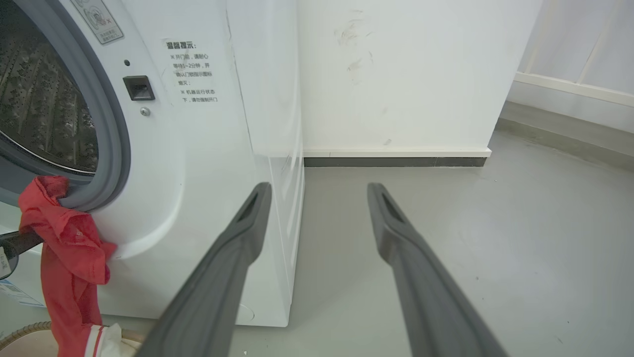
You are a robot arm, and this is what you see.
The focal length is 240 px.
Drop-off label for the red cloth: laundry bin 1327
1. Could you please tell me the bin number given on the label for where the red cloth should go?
The red cloth should go to laundry bin 1327.
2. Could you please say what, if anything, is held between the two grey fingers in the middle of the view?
There is nothing held between the two grey fingers.
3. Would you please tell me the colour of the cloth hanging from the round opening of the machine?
The cloth hanging from the opening is red.
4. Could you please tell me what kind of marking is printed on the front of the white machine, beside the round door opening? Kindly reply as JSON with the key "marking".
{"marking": "lines of printed text"}
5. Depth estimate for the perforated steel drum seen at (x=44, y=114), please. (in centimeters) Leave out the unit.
50.8
